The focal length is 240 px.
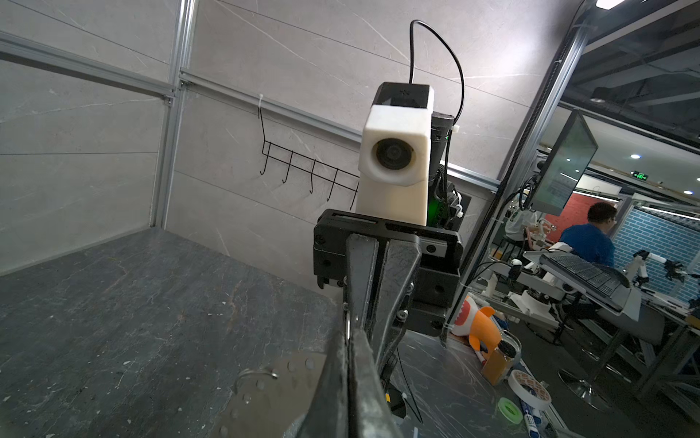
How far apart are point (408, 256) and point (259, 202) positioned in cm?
75.5

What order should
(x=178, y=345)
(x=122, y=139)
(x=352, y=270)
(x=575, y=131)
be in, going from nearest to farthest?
(x=352, y=270) < (x=178, y=345) < (x=575, y=131) < (x=122, y=139)

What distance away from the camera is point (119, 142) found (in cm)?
66.0

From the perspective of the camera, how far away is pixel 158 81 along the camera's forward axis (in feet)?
2.275

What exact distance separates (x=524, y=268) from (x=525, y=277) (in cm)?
3.1

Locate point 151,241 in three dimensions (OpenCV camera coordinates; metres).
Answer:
(-0.600, 0.095, 0.741)

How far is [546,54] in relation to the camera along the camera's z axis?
0.621m

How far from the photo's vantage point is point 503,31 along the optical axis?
628 millimetres

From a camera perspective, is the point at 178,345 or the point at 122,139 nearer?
the point at 178,345

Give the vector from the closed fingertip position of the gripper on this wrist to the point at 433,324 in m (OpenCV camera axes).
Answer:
(0.060, 0.027, 0.080)

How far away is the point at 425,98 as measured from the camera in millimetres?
134

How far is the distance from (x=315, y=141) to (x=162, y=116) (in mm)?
486

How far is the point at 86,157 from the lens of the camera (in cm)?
59.8

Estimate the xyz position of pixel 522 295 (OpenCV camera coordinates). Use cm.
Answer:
(81.8, 39.0, 115.7)

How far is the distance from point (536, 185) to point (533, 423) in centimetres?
51.0

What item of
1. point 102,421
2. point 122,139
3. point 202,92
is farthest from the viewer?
point 202,92

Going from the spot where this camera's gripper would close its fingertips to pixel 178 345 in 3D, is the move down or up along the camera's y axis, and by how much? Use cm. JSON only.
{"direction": "down", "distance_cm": 20.3}

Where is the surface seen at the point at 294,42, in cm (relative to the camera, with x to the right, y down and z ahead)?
(-16.0, -44.4, 70.8)

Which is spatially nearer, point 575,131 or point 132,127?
point 575,131

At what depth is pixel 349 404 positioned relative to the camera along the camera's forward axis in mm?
63

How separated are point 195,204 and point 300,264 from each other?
417 mm

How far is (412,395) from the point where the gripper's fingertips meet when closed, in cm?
59.0

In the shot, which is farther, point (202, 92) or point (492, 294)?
point (492, 294)

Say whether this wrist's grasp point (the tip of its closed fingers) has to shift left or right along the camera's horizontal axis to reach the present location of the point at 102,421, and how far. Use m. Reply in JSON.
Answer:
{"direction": "left", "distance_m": 0.350}

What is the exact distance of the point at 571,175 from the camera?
62.3cm

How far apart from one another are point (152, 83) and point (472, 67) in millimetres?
877

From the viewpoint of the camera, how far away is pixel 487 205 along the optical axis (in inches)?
27.80
